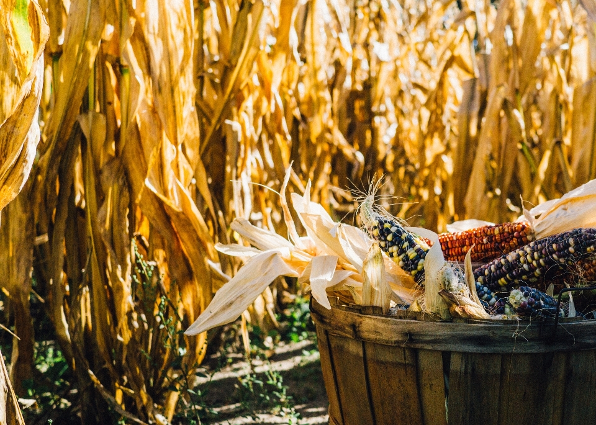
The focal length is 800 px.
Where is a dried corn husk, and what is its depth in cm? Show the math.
Position in the image: (308, 263)
Opposite edges: (216, 291), (408, 275)
Apparent size = √((408 − 216)² + (291 − 275)²) = 193 px
Real size ≈ 23.6 cm
Distance = focal length × real size / apparent size = 800 × 23.6 / 193 = 97.8 cm
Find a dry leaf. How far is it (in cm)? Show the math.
Position in the image: (375, 280)
Opposite edges: (372, 244), (383, 313)
Apparent size = √((383 − 372)² + (313 − 244)²) = 70 px
Real size ≈ 8.0 cm
Distance = focal length × real size / apparent size = 800 × 8.0 / 70 = 91.4 cm
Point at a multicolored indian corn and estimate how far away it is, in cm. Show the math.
Position in the image: (485, 241)
Opposite edges: (441, 247), (532, 234)
Apparent size = √((532 − 441)² + (247 − 234)²) = 92 px
Real size ≈ 11.8 cm
Distance = focal length × real size / apparent size = 800 × 11.8 / 92 = 102.6 cm
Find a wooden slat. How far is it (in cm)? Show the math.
Position in the image: (328, 377)
Opposite edges: (320, 326), (337, 424)
Apparent size = √((337 − 320)² + (424 − 326)²) = 99 px
Real size ≈ 12.4 cm
Distance = focal length × real size / apparent size = 800 × 12.4 / 99 = 100.2 cm
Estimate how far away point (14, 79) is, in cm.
91.0
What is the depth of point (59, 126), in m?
1.064
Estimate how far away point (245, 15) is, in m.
1.238
